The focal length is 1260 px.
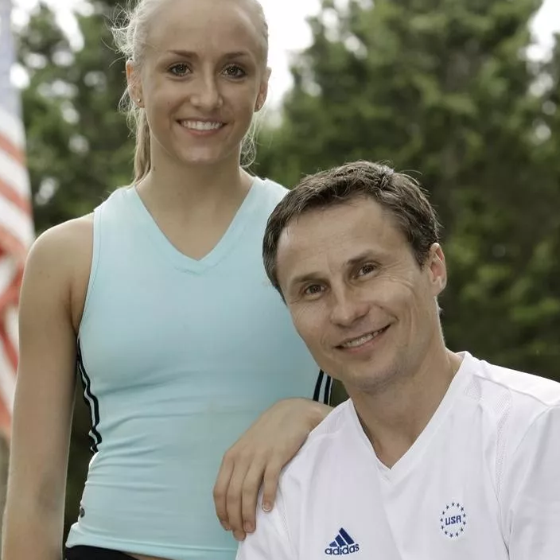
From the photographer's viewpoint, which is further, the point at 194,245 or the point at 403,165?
the point at 403,165

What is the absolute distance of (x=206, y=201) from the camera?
117 inches

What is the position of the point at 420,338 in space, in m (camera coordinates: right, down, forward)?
(0.30, 0.12, 2.68)

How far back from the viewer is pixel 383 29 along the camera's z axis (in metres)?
22.7

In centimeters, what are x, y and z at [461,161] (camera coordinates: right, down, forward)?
(326, -212, 2262)

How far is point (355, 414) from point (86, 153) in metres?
19.6

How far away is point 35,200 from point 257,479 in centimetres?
1927

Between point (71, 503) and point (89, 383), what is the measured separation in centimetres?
1751

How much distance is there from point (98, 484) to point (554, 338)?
1918cm

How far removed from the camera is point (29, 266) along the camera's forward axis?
2855 mm

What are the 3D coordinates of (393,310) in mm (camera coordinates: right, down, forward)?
(238, 64, 2651)

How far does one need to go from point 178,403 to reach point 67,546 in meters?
0.46

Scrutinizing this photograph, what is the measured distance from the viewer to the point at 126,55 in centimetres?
318

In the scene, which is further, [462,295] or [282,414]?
[462,295]

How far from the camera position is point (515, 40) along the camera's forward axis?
74.4 feet

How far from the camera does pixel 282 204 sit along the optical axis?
2.78 m

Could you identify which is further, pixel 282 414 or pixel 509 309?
pixel 509 309

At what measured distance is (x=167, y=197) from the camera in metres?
2.97

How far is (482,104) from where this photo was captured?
22.3 m

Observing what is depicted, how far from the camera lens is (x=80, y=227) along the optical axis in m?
2.90

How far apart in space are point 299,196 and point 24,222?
10568mm
